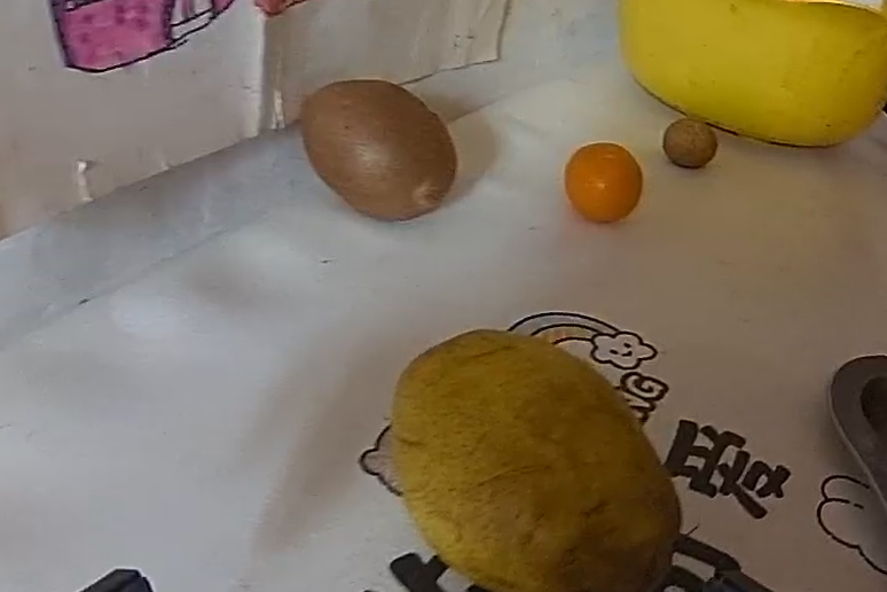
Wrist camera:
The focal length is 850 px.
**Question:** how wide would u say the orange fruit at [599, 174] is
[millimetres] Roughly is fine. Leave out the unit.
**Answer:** 33

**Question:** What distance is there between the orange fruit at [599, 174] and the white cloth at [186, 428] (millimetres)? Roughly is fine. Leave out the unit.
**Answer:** 204

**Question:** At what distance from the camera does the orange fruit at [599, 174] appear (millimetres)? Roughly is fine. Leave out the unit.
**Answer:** 342

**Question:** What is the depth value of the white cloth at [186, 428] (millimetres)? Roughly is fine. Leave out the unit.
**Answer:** 229

